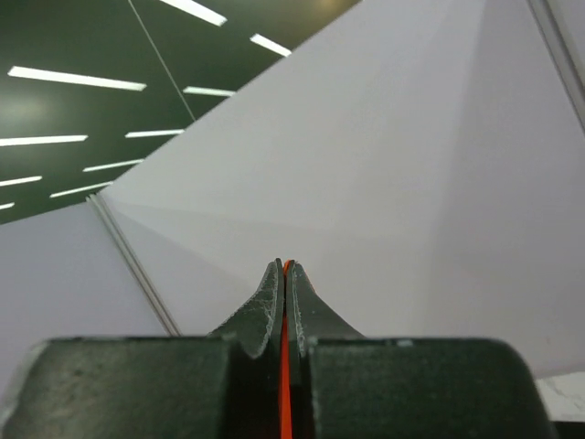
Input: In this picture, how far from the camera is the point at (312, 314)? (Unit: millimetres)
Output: The point at (312, 314) sits about 90 millimetres away.
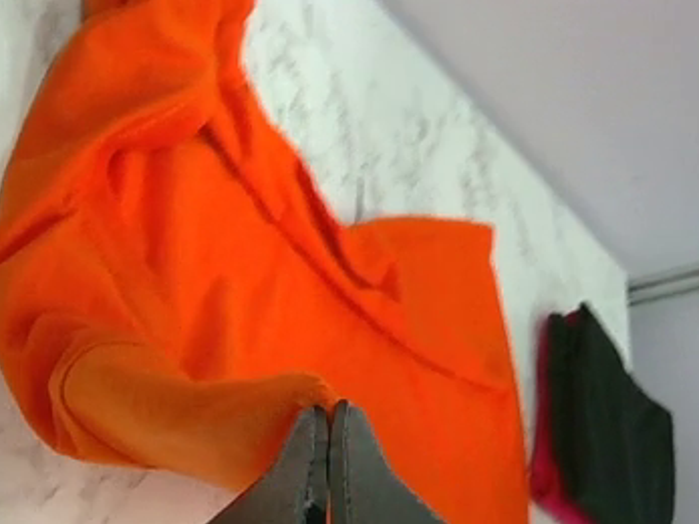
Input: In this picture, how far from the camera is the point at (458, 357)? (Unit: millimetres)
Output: The point at (458, 357) sits about 647 millimetres away.
